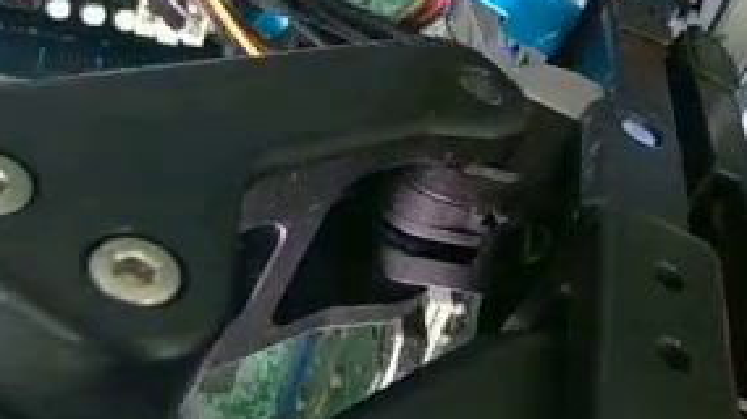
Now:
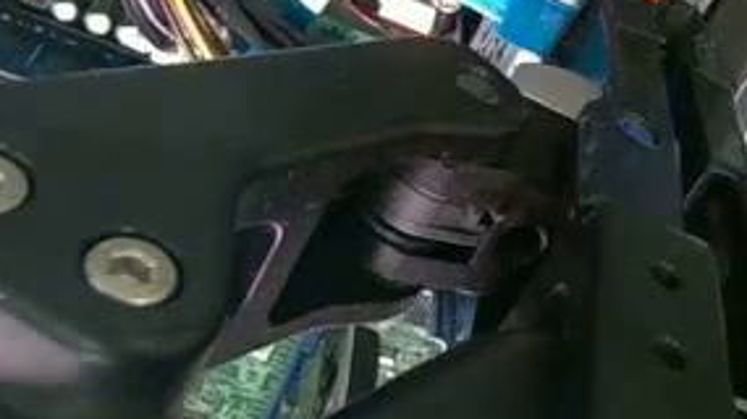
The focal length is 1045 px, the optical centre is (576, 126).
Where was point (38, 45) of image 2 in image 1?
[40, 47]
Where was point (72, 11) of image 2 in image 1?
[66, 8]
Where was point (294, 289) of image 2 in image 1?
on the gripper
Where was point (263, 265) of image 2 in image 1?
on the gripper
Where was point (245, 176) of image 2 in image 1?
on the gripper
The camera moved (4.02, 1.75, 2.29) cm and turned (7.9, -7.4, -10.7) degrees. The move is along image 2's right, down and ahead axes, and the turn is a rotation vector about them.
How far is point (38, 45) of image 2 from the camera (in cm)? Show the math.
Match in image 1: (40, 47)
Lens distortion: small
With the camera's turn undone = (40, 47) rotated by (-7.9, 7.4, 10.7) degrees = (212, 111)
Parallax in x = 212 - 38 = 174 px
Pixels from centre = 212 - 576 = -364 px
Depth = (focal length * move right - pixels from centre * move ahead) / parallax = (1045 * 4.02 - (-364) * 2.29) / 174 = (4200.9 - (-833.56)) / 174 = 5034.46 / 174 = 28.9 cm
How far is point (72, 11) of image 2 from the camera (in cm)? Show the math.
Match in image 1: (66, 8)
Lens distortion: small
With the camera's turn undone = (66, 8) rotated by (-7.9, 7.4, 10.7) degrees = (243, 79)
Parallax in x = 243 - 72 = 171 px
Pixels from centre = 243 - 576 = -333 px
Depth = (focal length * move right - pixels from centre * move ahead) / parallax = (1045 * 4.02 - (-333) * 2.29) / 171 = (4200.9 - (-762.57)) / 171 = 4963.47 / 171 = 29.0 cm
